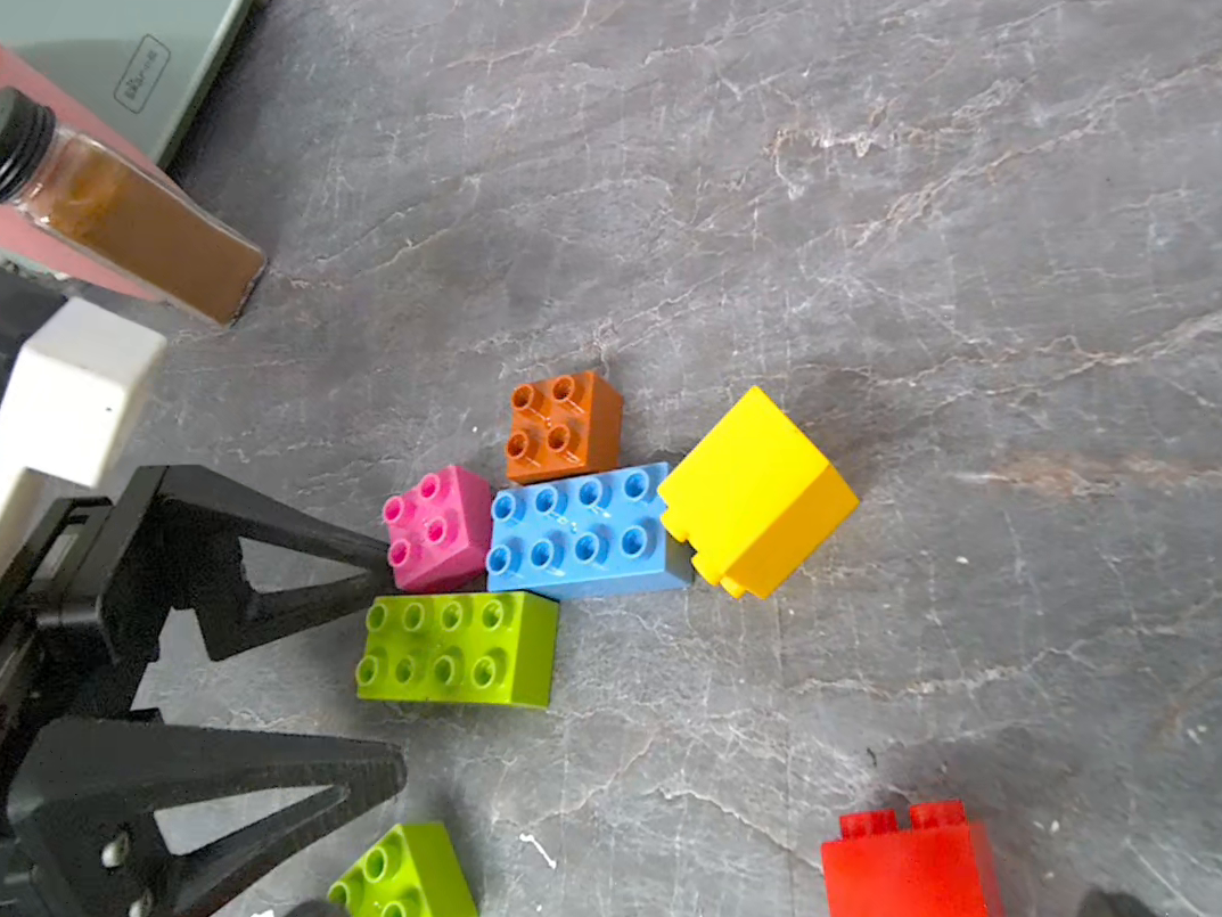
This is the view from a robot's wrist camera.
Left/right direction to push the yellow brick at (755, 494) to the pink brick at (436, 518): left.
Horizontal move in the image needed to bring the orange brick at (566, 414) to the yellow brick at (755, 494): right.
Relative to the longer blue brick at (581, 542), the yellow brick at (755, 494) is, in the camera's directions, 50 millimetres to the right, 13 millimetres up and 32 millimetres back.
